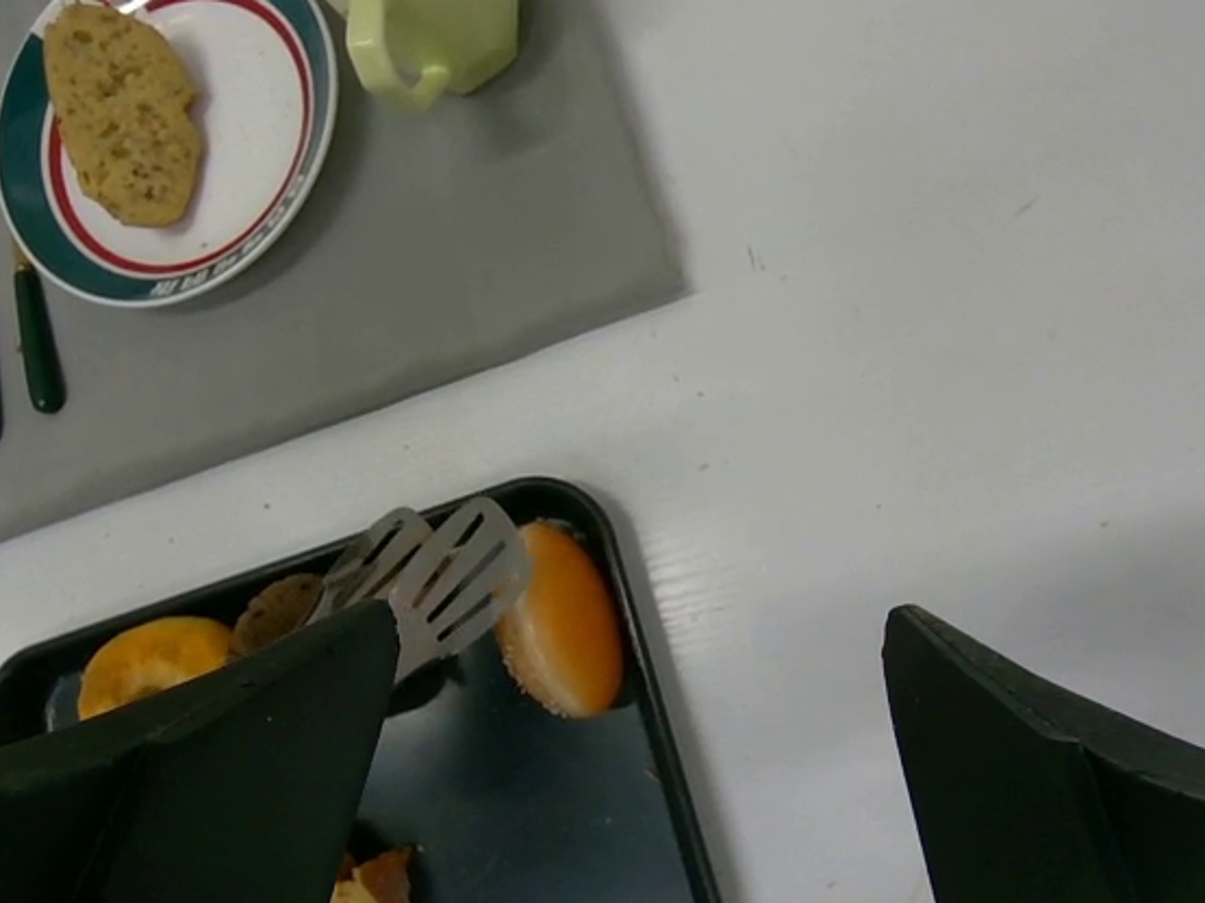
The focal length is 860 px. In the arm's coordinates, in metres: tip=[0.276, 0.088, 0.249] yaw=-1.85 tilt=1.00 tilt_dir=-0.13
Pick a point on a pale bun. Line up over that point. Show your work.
Pale bun: pixel (559, 634)
Spot straight below the gripper: (778, 618)
Error right in the image ~ -0.083 m
Error up in the image ~ -0.006 m
Image right, in the arm's axes = (cos(yaw), sin(yaw)) = (cos(-1.85), sin(-1.85)) = (-0.276, -0.961)
Image up, in the arm's axes = (-sin(yaw), cos(yaw)) = (0.961, -0.276)
Move = error right * image right + error up * image up = -0.083 * (-0.276, -0.961) + (-0.006) * (0.961, -0.276) = (0.017, 0.081) m
Goal = tip + move = (0.276, 0.088) + (0.017, 0.081) = (0.293, 0.169) m
Distance to move = sqrt(0.017**2 + 0.081**2) = 0.083 m
Lined up already (within 0.02 m)? 0.083 >= 0.02, so no
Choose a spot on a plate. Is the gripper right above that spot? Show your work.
Plate: pixel (261, 55)
Spot straight below the gripper: (778, 618)
Error right in the image ~ -0.260 m
Error up in the image ~ 0.290 m
Image right, in the arm's axes = (cos(yaw), sin(yaw)) = (cos(-1.85), sin(-1.85)) = (-0.276, -0.961)
Image up, in the arm's axes = (-sin(yaw), cos(yaw)) = (0.961, -0.276)
Move = error right * image right + error up * image up = -0.260 * (-0.276, -0.961) + 0.290 * (0.961, -0.276) = (0.350, 0.170) m
Goal = tip + move = (0.276, 0.088) + (0.350, 0.170) = (0.626, 0.258) m
Distance to move = sqrt(0.350**2 + 0.170**2) = 0.389 m
Lined up (within 0.02 m)? 0.389 >= 0.02, so no
